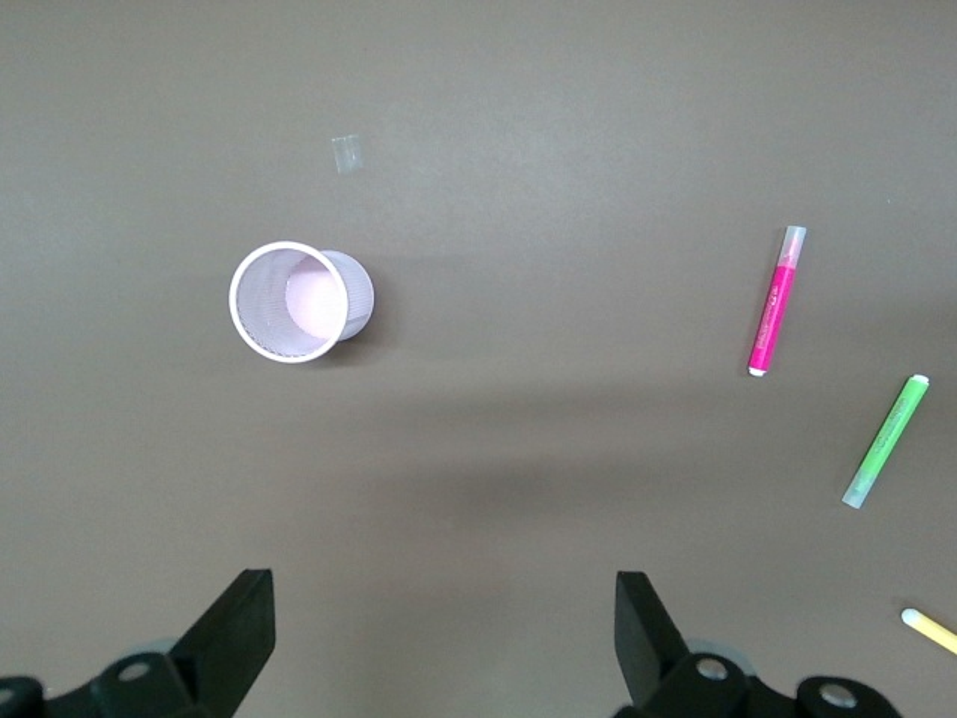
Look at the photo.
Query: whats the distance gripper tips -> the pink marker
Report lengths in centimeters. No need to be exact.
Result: 44
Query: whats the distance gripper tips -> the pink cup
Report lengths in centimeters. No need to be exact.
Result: 38
